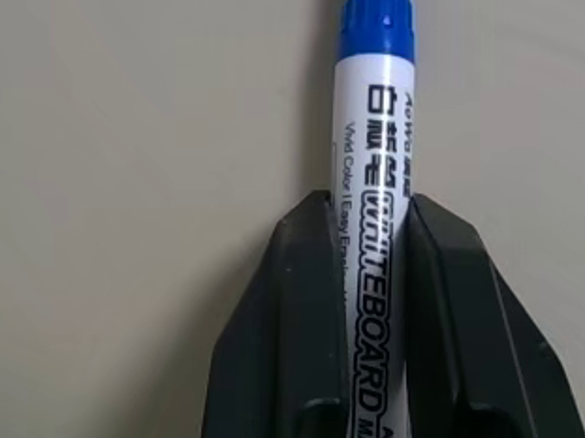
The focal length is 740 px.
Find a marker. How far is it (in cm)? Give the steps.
Location: (377, 61)
Opposite edges: (335, 209), (407, 209)
Span in the image = 407 - 335 = 72 px
Real span: about 1.1 cm
Depth = focal length * real span / span in the image = 740 * 1.1 / 72 = 11.3 cm
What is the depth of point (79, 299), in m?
0.129
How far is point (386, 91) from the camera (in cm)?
11.1
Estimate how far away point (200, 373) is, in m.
0.123
